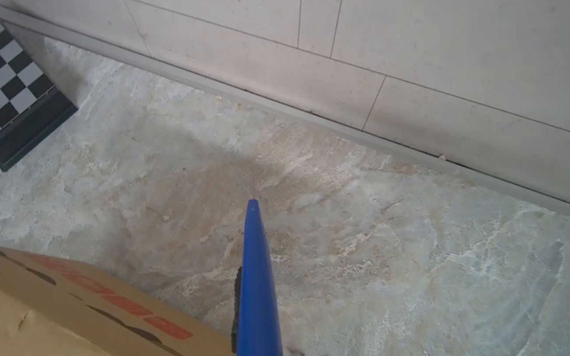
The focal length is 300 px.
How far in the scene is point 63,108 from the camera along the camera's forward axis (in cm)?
38.7

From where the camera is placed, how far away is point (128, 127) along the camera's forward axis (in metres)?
0.39

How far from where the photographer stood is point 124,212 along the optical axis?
1.127ft

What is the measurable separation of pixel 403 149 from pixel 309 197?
129 mm

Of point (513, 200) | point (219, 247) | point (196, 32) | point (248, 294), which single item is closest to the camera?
point (248, 294)

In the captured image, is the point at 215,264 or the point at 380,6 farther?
the point at 215,264

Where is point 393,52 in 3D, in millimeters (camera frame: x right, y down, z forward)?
(100, -109, 306)

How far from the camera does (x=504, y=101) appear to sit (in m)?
0.31

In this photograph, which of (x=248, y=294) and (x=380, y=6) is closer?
(x=248, y=294)

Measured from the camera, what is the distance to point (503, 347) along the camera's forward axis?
0.30 m

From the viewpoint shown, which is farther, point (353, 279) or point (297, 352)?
point (353, 279)

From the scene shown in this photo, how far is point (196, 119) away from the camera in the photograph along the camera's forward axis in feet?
1.29

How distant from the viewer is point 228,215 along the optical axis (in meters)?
0.34

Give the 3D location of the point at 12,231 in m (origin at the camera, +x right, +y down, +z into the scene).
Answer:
(-0.342, 0.062, 0.332)

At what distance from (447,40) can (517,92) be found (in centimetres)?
7.9

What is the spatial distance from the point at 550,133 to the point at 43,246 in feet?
1.82

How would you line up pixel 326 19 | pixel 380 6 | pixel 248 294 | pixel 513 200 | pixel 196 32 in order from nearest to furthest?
pixel 248 294 → pixel 380 6 → pixel 326 19 → pixel 513 200 → pixel 196 32

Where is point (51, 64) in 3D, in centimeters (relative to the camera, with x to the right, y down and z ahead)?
(-35.2, -16.0, 42.9)

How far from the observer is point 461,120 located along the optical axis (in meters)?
0.34

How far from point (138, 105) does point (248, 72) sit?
0.515 ft

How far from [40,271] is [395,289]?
322mm

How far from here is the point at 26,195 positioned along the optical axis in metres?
0.35

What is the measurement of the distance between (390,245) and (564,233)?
0.589 ft
